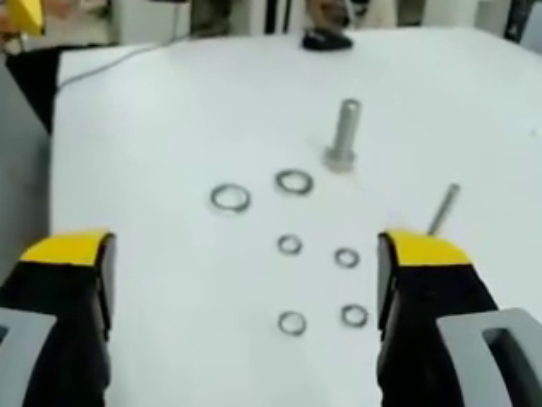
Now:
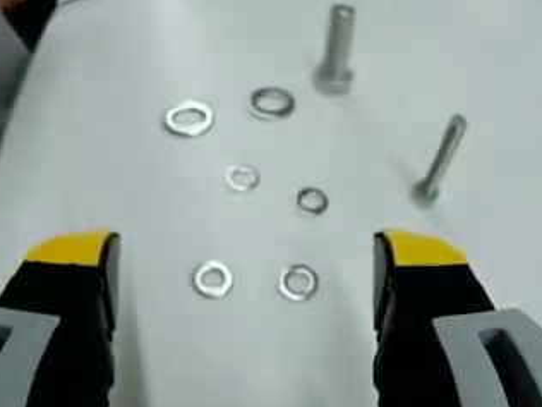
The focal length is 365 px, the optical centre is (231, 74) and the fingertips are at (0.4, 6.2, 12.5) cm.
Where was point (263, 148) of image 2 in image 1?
[291, 220]
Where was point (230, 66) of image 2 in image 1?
[248, 149]
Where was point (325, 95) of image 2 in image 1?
[335, 173]
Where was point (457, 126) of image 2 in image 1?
[453, 192]
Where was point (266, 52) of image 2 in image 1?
[276, 136]
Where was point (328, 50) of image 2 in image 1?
[337, 137]
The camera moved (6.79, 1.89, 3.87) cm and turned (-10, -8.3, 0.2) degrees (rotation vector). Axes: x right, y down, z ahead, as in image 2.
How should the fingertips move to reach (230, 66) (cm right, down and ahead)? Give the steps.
Same point in image 1: (248, 149)
Lens distortion: small
Without the rotation = (248, 149) rotated by (10, 8.3, -0.2) degrees = (301, 85)
Shift in x = 301 − 230 = 71 px
Pixels from centre = 301 − 231 = 70 px
Depth = (focal length × move right − pixels from centre × move ahead) / shift = (365 × 6.79 − 70 × 3.87) / 71 = (2478.35 − 270.9) / 71 = 2207.45 / 71 = 31.1 cm
Right of the camera = (x − centre x) × depth / focal length = (230 − 231) × 31.1 / 365 = -0.1 cm
Down from the camera = (y − centre y) × depth / focal length = (66 − 74) × 31.1 / 365 = -0.7 cm
From the fingertips = (right, down, depth) − fingertips = (-0.1, -0.7, 31.1) − (0.4, 6.2, 12.5) = (-0.5, -6.9, 18.6) cm
Would closing now pinch that exact spot? no
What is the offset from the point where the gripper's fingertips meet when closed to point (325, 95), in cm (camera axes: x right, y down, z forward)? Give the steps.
Same point in image 1: (335, 173)
Lens distortion: small
Without the rotation = (335, 173) rotated by (10, 8.3, -0.2) degrees = (391, 110)
Shift in x = 391 − 325 = 66 px
Pixels from centre = 391 − 231 = 160 px
Depth = (focal length × move right − pixels from centre × move ahead) / shift = (365 × 6.79 − 160 × 3.87) / 66 = (2478.35 − 619.2) / 66 = 1859.15 / 66 = 28.2 cm
Right of the camera = (x − centre x) × depth / focal length = (325 − 231) × 28.2 / 365 = 7.3 cm
Down from the camera = (y − centre y) × depth / focal length = (95 − 74) × 28.2 / 365 = 1.6 cm
From the fingertips = (right, down, depth) − fingertips = (7.3, 1.6, 28.2) − (0.4, 6.2, 12.5) = (6.9, -4.6, 15.7) cm
Would closing now pinch that exact spot? no
